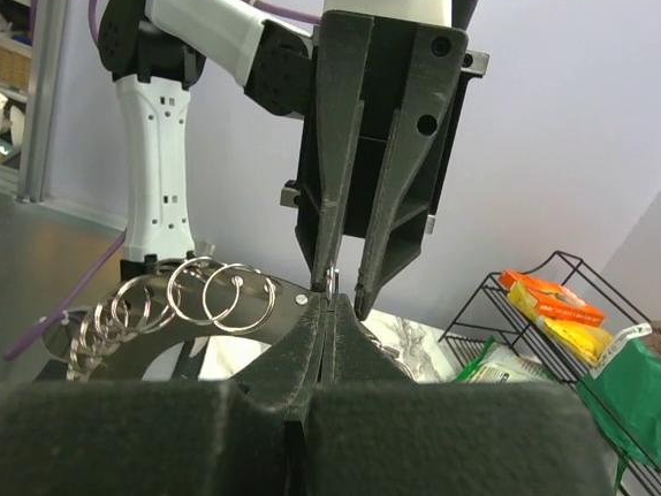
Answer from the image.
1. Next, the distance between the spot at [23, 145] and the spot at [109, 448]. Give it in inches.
33.2
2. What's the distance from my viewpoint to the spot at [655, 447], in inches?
20.7
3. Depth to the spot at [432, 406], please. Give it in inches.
1.3
